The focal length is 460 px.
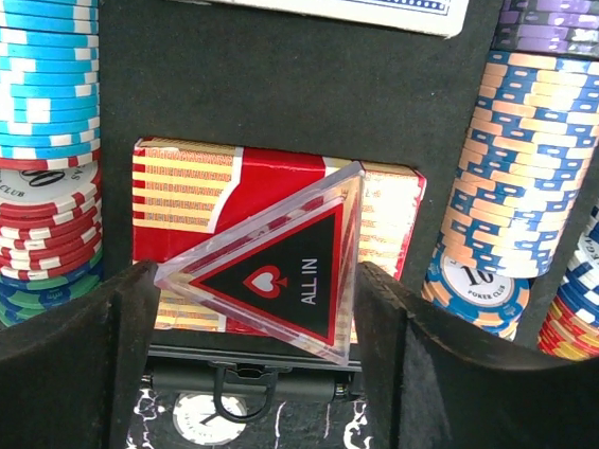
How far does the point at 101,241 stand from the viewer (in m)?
0.153

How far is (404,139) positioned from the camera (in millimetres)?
147

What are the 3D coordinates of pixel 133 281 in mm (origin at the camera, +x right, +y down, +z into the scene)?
(-44, 15, 121)

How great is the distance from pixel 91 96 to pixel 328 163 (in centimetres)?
7.3

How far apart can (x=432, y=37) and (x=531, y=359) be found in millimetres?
101

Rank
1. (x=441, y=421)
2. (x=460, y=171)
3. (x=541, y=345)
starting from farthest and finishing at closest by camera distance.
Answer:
(x=541, y=345) > (x=460, y=171) > (x=441, y=421)

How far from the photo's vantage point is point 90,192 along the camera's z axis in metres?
0.142

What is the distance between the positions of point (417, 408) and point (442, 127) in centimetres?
9.2

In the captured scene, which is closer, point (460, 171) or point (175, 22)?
point (175, 22)

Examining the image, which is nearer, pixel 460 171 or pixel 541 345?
pixel 460 171

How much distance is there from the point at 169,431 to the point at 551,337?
0.663ft

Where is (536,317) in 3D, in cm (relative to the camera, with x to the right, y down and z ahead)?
(9.1, 3.5, 18.0)

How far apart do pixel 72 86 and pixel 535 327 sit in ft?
0.600

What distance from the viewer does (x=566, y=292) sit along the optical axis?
0.176 m

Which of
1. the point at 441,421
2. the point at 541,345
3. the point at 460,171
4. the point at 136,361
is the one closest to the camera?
the point at 441,421

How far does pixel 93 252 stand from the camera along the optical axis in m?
0.150

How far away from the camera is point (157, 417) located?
25.4 centimetres

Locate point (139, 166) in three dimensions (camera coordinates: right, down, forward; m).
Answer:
(-0.048, -0.017, 0.135)

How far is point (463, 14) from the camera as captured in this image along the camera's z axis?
0.417 ft

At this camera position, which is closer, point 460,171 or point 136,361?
point 136,361

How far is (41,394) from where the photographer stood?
72 mm

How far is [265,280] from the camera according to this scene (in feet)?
0.477
